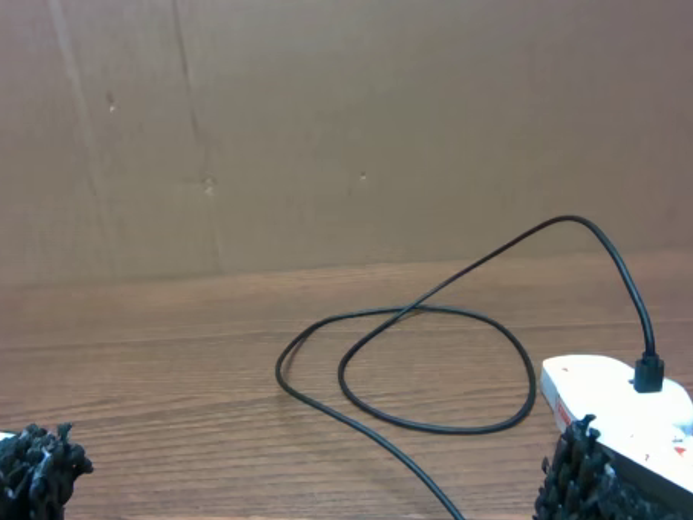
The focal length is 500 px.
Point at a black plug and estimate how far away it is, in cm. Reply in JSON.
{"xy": [647, 380], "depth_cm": 28.8}
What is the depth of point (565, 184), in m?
0.561
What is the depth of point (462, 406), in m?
0.368
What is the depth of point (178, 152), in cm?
58.7
